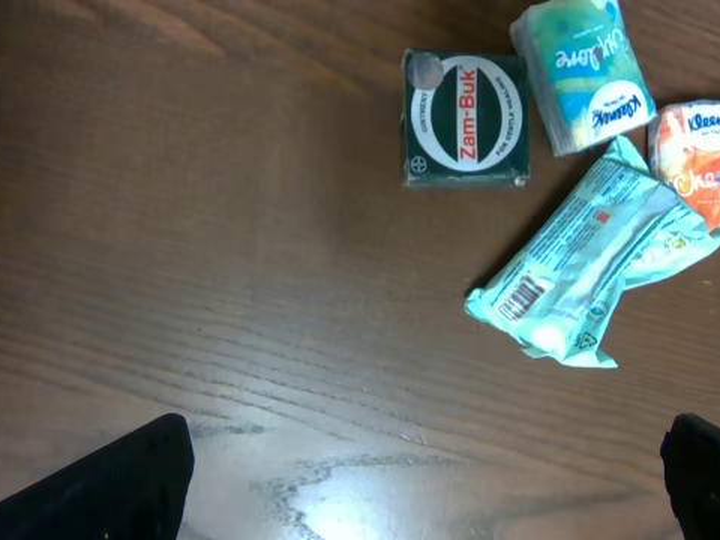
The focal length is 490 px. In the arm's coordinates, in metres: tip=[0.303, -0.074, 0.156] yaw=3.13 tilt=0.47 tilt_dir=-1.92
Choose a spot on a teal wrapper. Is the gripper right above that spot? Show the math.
Teal wrapper: at (623, 237)
Where the gripper would land: (372, 331)
Offset right in the picture ≈ 0.121 m
Offset up in the picture ≈ 0.049 m
Picture right, in the arm's axes = (cos(yaw), sin(yaw)) = (cos(3.13), sin(3.13)) = (-1.000, 0.012)
Picture up, in the arm's axes = (-sin(yaw), cos(yaw)) = (-0.012, -1.000)
Move = offset right · picture right + offset up · picture up = 0.121 · (-1.000, 0.012) + 0.049 · (-0.012, -1.000) = (-0.122, -0.048) m
Target = tip + move = (0.303, -0.074) + (-0.122, -0.048) = (0.181, -0.122) m
Distance to move = √((-0.122)² + (-0.048)²) = 0.131 m
Lined up (within 0.02 m)? 0.131 ≥ 0.02, so no
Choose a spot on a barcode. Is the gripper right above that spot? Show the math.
Barcode: at (530, 291)
Where the gripper would land: (372, 331)
Offset right in the picture ≈ 0.077 m
Offset up in the picture ≈ 0.022 m
Picture right, in the arm's axes = (cos(yaw), sin(yaw)) = (cos(3.13), sin(3.13)) = (-1.000, 0.012)
Picture up, in the arm's axes = (-sin(yaw), cos(yaw)) = (-0.012, -1.000)
Move = offset right · picture right + offset up · picture up = 0.077 · (-1.000, 0.012) + 0.022 · (-0.012, -1.000) = (-0.077, -0.021) m
Target = tip + move = (0.303, -0.074) + (-0.077, -0.021) = (0.226, -0.095) m
Distance to move = √((-0.077)² + (-0.021)²) = 0.080 m
Lined up (within 0.02 m)? 0.080 ≥ 0.02, so no
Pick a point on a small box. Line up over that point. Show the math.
Small box: at (467, 89)
Where the gripper would land: (372, 331)
Offset right in the picture ≈ 0.044 m
Offset up in the picture ≈ 0.121 m
Picture right, in the arm's axes = (cos(yaw), sin(yaw)) = (cos(3.13), sin(3.13)) = (-1.000, 0.012)
Picture up, in the arm's axes = (-sin(yaw), cos(yaw)) = (-0.012, -1.000)
Move = offset right · picture right + offset up · picture up = 0.044 · (-1.000, 0.012) + 0.121 · (-0.012, -1.000) = (-0.045, -0.120) m
Target = tip + move = (0.303, -0.074) + (-0.045, -0.120) = (0.258, -0.194) m
Distance to move = √((-0.045)² + (-0.120)²) = 0.128 m
Lined up before the move (within 0.02 m)? 0.128 ≥ 0.02, so no
